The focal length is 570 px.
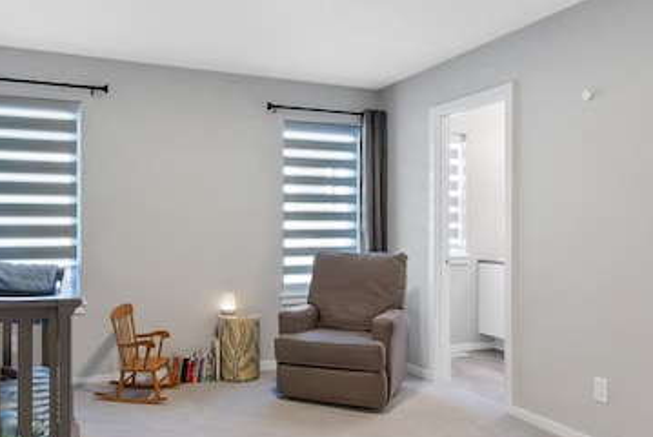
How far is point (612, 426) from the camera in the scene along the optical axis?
120 inches

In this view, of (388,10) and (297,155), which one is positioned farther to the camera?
(297,155)

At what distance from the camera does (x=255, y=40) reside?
3772mm

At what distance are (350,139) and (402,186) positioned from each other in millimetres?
649

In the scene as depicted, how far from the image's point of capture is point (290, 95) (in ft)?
15.9

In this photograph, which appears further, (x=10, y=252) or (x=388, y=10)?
(x=10, y=252)

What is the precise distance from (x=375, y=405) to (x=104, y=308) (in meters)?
2.07

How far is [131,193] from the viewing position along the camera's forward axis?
4232 millimetres

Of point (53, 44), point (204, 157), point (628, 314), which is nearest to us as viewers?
point (628, 314)

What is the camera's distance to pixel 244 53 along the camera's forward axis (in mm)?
4059

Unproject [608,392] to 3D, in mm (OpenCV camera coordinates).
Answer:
(1452, 900, 3075)

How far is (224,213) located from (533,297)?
2.37m

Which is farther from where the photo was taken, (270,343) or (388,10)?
(270,343)

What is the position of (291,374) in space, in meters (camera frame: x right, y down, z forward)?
(-0.24, 1.04, 3.83)

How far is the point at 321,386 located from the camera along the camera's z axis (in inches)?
148

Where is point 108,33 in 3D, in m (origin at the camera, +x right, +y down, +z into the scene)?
(-1.41, -1.19, 3.58)

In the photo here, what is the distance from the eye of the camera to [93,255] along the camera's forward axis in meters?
4.10

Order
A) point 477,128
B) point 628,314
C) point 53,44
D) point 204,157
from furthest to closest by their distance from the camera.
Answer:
point 477,128 > point 204,157 > point 53,44 > point 628,314

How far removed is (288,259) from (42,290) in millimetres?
2293

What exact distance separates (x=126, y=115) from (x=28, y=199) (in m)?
0.93

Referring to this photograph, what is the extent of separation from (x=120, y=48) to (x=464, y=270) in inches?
146

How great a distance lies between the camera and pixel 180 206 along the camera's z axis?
4407 millimetres

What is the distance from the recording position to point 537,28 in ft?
11.5
